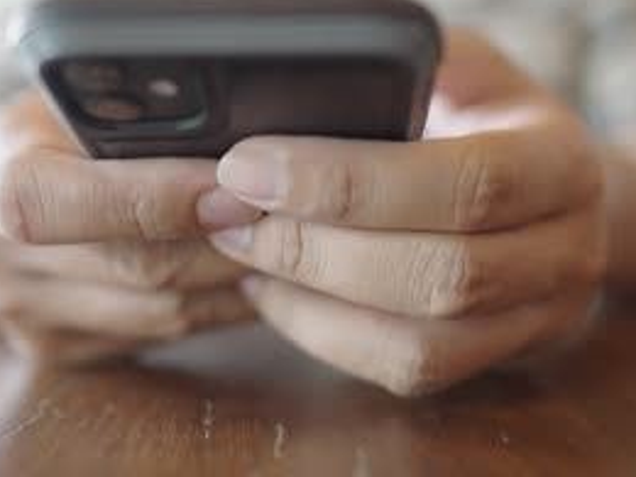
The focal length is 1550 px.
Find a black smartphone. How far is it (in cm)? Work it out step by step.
Position in the image: (228, 67)
Edge pixels: (28, 67), (439, 62)
Span in pixels = √((439 - 28)² + (67 - 62)²) = 411 px
Actual span ≈ 8.0 cm
Distance = focal length × actual span / span in pixels = 1550 × 8.0 / 411 = 30.2 cm
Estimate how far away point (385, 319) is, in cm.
35.1
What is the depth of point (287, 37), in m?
0.295
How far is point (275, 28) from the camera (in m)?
0.295
